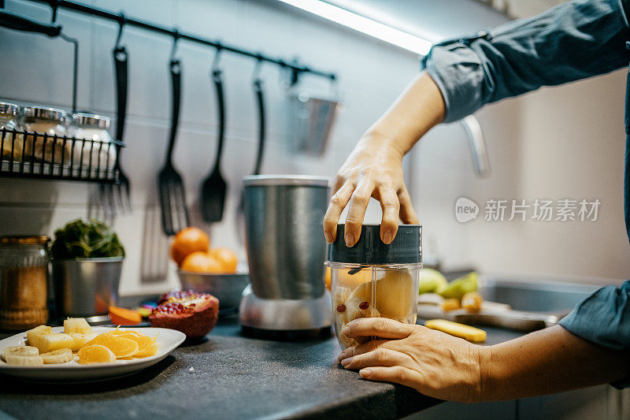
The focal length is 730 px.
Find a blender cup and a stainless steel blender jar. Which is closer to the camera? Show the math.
Blender cup: pixel (375, 278), depth: about 79.9 cm
Stainless steel blender jar: pixel (285, 257), depth: about 92.0 cm
Depths: 79.9 < 92.0
Closer to the camera: blender cup
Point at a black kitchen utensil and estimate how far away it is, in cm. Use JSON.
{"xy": [168, 170], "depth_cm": 115.1}
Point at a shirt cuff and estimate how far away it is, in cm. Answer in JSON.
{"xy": [457, 76], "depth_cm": 95.4}
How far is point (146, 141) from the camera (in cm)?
113.0
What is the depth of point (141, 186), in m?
1.123
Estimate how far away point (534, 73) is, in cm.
98.5
